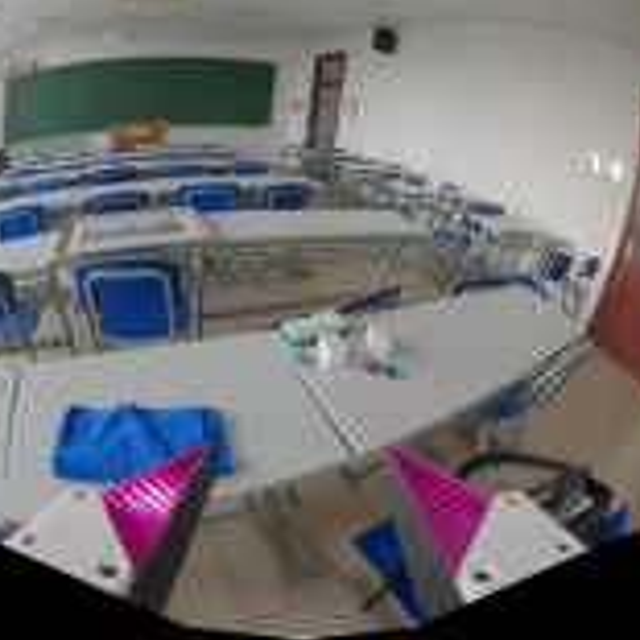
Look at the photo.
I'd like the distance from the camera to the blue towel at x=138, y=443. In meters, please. Close to 0.502 m.
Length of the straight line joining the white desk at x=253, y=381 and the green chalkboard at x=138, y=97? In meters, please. roughly 7.041 m
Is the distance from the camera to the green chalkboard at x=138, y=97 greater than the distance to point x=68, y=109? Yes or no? yes
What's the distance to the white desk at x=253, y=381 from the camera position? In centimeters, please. 71.0 cm, roughly.
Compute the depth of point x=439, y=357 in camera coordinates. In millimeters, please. It's roughly 882 mm from the lens.
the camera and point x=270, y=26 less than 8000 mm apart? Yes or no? yes
